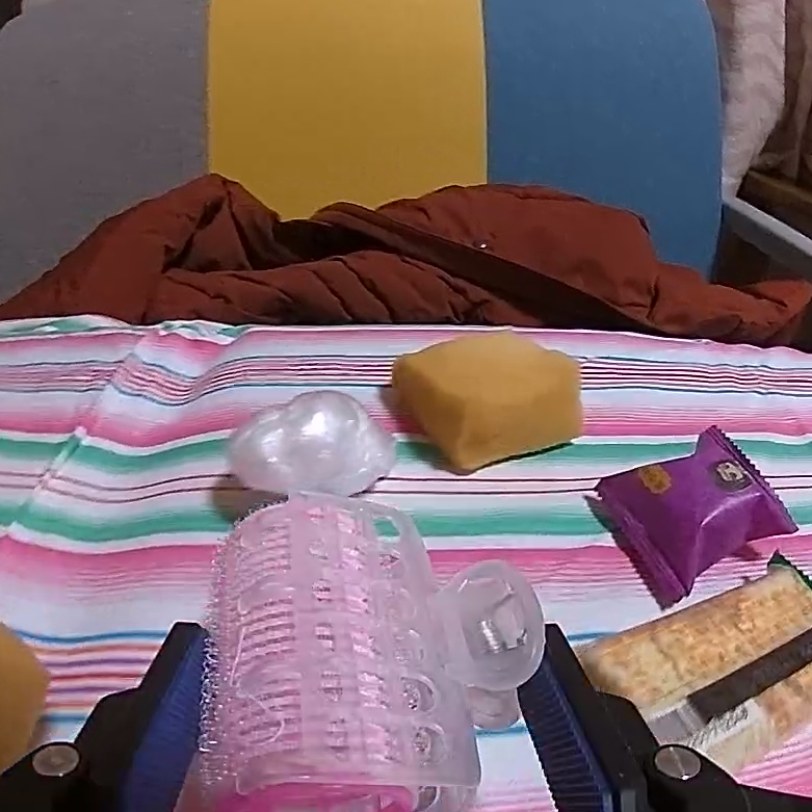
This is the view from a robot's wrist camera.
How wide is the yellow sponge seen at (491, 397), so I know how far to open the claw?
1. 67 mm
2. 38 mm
1
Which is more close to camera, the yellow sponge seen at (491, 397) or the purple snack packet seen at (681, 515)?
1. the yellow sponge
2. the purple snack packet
2
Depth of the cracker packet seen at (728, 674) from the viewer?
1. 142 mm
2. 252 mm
1
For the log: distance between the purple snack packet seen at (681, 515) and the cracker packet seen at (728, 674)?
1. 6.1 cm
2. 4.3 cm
1
